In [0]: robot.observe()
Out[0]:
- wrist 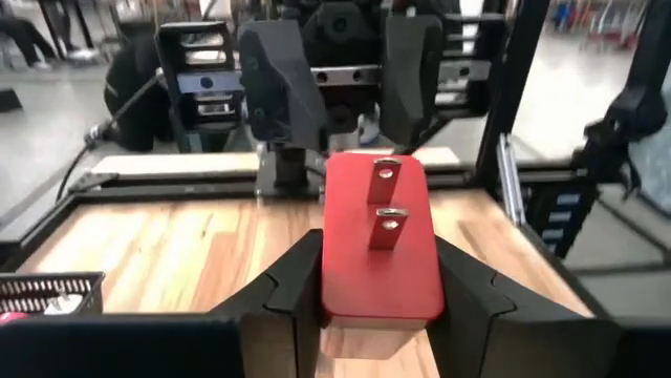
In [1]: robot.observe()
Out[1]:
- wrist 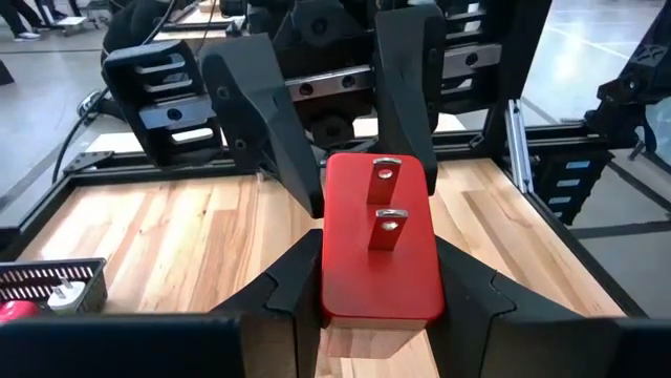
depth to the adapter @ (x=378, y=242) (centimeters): 8.4
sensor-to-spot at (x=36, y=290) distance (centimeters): 37.4
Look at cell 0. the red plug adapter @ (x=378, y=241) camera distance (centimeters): 8.1
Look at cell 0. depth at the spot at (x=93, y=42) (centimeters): 434.7
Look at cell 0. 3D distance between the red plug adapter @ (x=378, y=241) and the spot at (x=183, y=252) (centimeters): 46.5
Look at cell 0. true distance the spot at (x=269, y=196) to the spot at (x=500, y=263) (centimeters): 37.4
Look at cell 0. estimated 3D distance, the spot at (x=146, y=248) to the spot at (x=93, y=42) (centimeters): 521.8
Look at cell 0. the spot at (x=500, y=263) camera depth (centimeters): 47.3
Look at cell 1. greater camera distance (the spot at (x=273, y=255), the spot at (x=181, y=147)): spot at (x=273, y=255)
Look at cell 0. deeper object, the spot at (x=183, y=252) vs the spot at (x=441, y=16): spot at (x=183, y=252)
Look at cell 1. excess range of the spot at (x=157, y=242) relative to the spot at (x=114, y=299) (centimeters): 7.2
